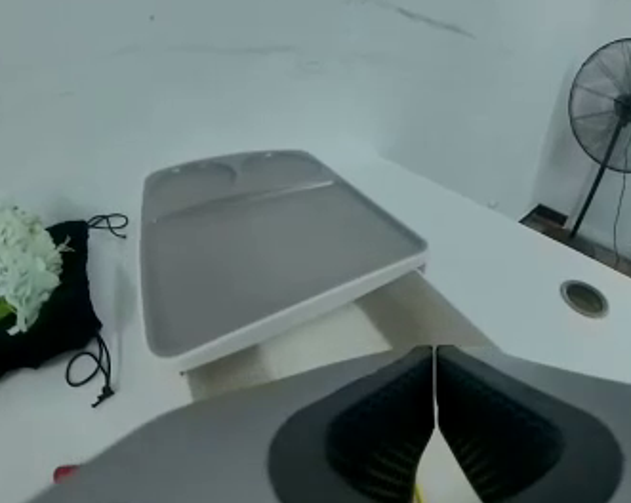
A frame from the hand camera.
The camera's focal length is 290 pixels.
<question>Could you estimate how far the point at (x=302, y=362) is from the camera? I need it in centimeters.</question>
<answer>22.4 centimeters</answer>
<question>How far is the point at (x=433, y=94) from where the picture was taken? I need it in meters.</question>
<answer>0.593 meters</answer>
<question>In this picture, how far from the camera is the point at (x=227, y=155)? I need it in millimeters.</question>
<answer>361 millimeters</answer>
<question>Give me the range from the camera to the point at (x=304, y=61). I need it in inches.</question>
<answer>16.5 inches</answer>
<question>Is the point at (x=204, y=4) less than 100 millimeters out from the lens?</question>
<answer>Nope</answer>
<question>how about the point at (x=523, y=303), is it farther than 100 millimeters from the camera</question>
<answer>Yep</answer>
